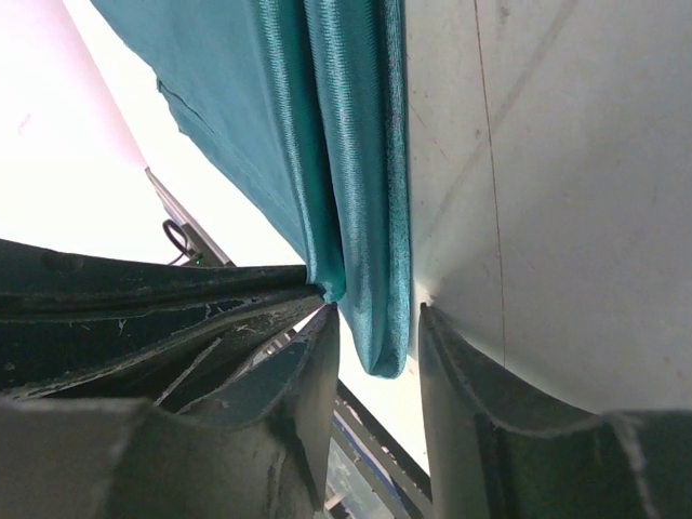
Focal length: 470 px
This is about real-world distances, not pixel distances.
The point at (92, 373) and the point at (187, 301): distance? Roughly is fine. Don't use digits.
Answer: Three centimetres.
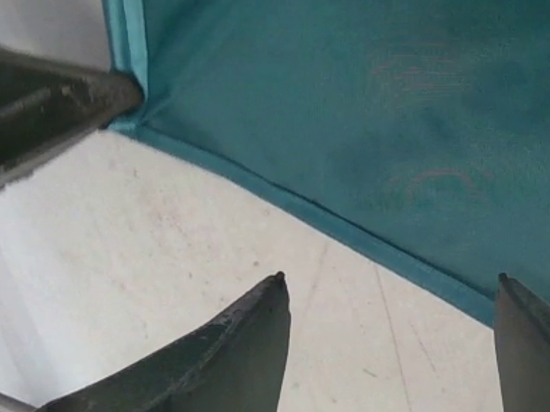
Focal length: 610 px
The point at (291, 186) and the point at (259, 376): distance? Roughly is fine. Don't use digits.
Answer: Fifteen centimetres.
